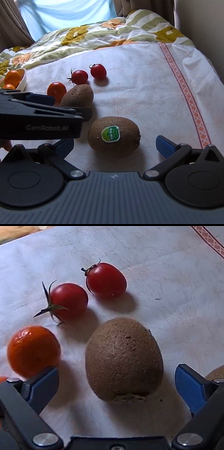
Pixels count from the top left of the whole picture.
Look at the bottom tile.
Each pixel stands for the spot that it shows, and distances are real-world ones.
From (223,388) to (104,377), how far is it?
7.7 cm

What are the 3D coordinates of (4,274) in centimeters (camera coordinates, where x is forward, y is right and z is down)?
(23.8, -11.7, -6.6)

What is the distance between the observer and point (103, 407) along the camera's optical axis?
171 millimetres

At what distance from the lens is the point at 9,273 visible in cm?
23.9

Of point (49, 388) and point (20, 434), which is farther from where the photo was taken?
point (49, 388)

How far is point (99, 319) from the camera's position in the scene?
0.691 ft

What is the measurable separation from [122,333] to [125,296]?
0.075 m

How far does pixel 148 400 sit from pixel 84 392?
4.7 cm

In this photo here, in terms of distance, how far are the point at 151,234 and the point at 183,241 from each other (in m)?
0.040

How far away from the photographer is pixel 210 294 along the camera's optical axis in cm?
22.9

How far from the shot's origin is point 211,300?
225mm

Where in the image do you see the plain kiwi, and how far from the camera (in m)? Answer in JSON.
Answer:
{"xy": [124, 359], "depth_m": 0.150}

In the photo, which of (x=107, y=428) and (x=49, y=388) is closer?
(x=49, y=388)

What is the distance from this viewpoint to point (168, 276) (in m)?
0.239

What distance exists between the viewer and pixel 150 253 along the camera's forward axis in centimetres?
25.9

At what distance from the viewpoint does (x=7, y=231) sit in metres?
0.540

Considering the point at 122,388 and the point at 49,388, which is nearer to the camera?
the point at 49,388

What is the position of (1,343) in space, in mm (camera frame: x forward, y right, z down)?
(195, -95, 6)
